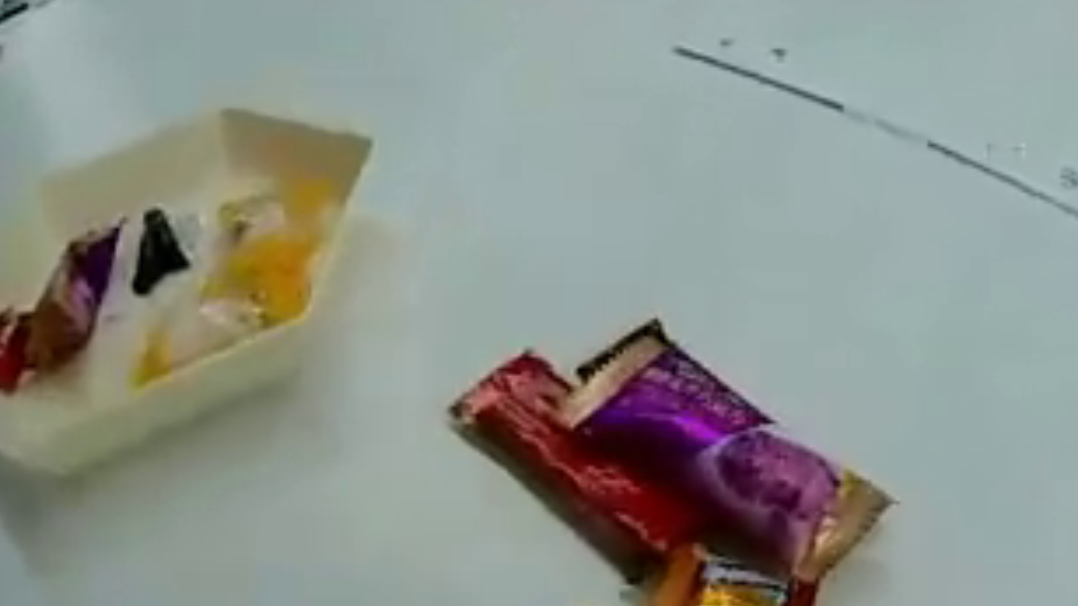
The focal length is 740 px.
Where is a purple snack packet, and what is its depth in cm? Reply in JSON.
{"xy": [666, 418], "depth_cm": 19.5}
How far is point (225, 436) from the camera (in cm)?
21.9
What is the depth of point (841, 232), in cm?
30.7
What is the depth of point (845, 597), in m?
0.186
